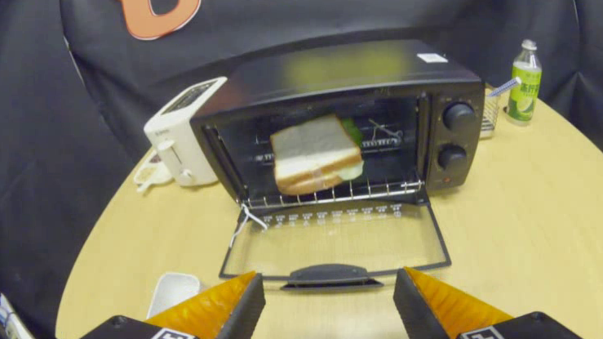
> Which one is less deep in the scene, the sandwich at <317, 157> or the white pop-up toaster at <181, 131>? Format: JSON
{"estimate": "sandwich"}
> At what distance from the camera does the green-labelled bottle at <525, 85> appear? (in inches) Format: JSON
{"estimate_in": 14.3}
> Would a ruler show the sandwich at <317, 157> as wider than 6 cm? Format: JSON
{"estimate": true}
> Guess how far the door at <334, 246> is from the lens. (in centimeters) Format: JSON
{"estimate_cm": 31.4}
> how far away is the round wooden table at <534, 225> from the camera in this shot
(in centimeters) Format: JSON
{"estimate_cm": 26.7}
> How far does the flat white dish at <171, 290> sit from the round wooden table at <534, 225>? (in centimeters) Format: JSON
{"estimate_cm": 49.6}
